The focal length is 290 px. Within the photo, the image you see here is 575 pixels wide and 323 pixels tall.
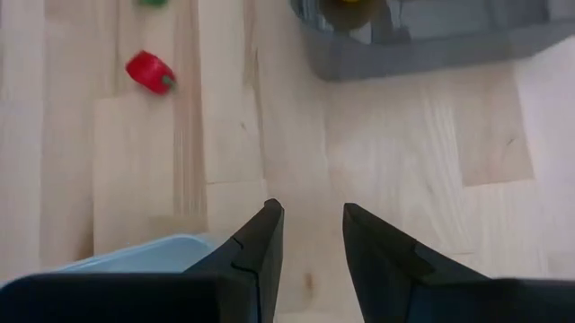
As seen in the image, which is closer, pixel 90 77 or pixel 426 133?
pixel 426 133

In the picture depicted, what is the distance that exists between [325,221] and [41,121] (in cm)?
25.2

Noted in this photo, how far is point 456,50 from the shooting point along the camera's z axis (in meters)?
0.181

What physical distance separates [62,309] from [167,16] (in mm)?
264

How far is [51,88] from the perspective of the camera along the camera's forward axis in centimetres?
24.7

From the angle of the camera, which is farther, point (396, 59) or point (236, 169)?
point (236, 169)

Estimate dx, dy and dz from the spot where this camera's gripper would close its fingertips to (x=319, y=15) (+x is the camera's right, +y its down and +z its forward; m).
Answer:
(0.005, -0.094, 0.039)

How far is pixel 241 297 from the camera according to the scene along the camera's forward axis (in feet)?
0.141

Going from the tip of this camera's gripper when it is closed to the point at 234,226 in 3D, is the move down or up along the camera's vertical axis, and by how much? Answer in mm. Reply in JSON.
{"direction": "down", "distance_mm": 29}

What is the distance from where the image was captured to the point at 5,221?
0.236 meters

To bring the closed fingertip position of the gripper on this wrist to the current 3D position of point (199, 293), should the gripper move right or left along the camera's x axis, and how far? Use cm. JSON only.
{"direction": "left", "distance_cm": 2.1}

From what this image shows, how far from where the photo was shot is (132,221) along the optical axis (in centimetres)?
22.5

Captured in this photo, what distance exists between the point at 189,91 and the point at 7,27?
185 mm

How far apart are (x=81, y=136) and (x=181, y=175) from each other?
0.311 feet

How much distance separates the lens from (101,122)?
0.238 m

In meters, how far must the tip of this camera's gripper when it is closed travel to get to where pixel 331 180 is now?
0.106

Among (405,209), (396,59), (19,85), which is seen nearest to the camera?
(396,59)

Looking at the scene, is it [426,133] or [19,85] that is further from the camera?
[19,85]

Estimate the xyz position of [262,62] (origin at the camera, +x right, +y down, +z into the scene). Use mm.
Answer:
(-21, -80, 230)

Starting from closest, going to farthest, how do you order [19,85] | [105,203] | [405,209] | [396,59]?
[396,59]
[405,209]
[105,203]
[19,85]

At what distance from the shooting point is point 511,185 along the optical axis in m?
0.200

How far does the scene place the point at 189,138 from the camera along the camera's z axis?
0.229 meters

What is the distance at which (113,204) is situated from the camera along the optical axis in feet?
0.750

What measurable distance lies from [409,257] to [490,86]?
0.202 m

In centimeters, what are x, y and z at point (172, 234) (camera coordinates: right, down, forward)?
(-8.9, 5.5, 22.1)

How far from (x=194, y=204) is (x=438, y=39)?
196 mm

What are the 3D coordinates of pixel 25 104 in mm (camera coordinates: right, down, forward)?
(-228, -50, 248)
